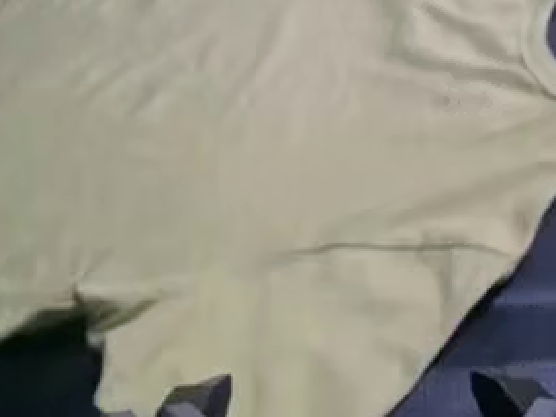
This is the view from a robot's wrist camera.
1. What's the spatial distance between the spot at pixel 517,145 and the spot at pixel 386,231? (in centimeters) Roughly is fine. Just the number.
10
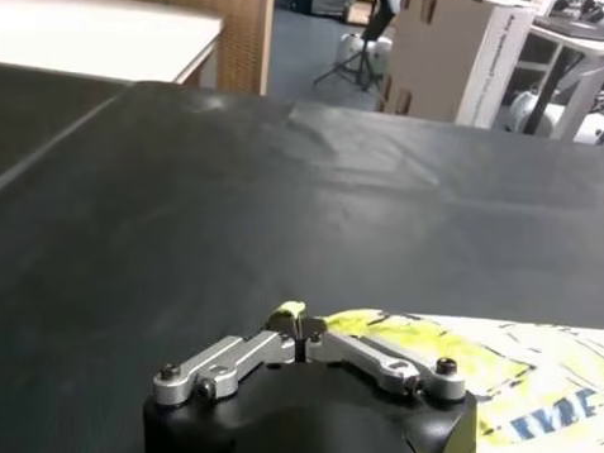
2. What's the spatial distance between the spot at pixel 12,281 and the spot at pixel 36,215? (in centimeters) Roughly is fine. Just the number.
7
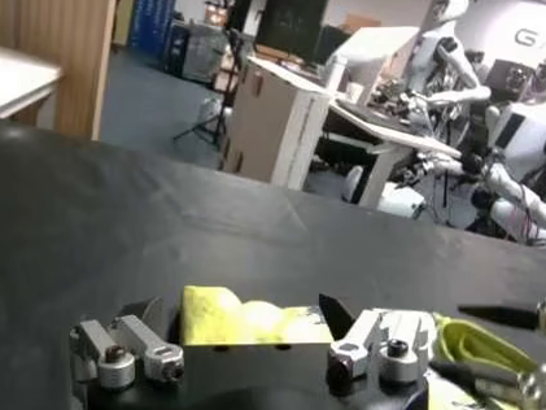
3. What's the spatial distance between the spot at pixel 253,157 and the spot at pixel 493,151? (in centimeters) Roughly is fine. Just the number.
102
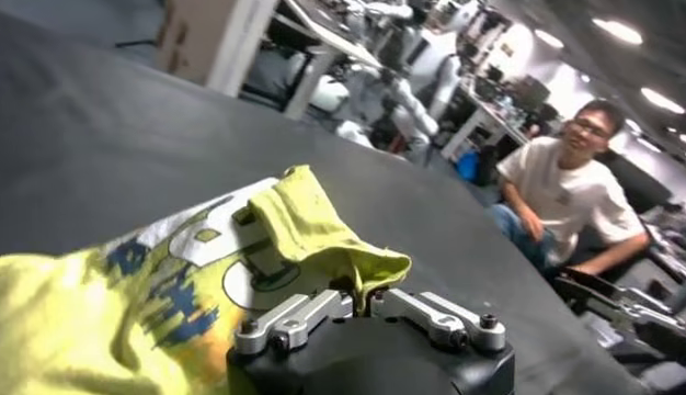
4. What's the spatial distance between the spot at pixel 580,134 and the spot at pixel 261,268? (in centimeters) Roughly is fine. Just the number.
159
